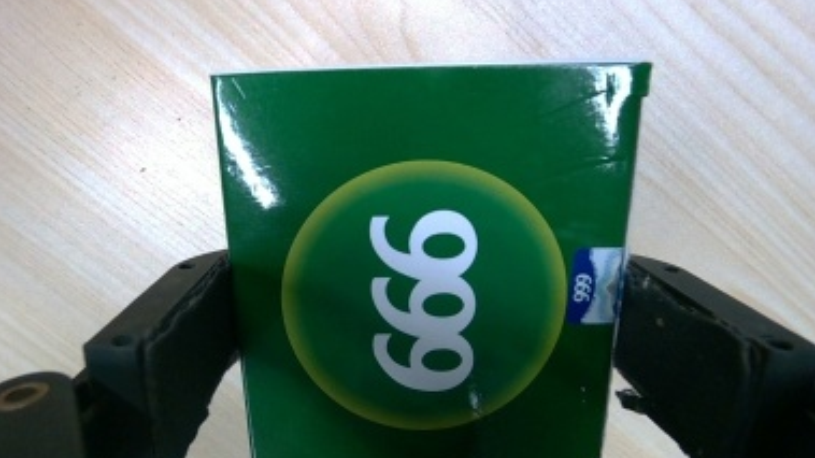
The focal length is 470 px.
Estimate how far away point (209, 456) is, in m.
0.187
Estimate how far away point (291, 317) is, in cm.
8.7
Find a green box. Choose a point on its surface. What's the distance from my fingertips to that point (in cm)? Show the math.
Where the fingertips would meet: at (414, 274), depth ≈ 11.2 cm
Green box: at (426, 183), depth ≈ 7.9 cm
Ahead = object depth - fingertip depth = 7.9 - 11.2 = -3.3 cm
Right of the fingertips ≈ -0.1 cm
Down from the fingertips ≈ -1.7 cm
Total distance = sqrt(ahead^2 + right^2 + down^2) = sqrt((-3.3)^2 + (-0.1)^2 + (-1.7)^2) = 3.7 cm
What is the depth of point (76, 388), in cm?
6.4
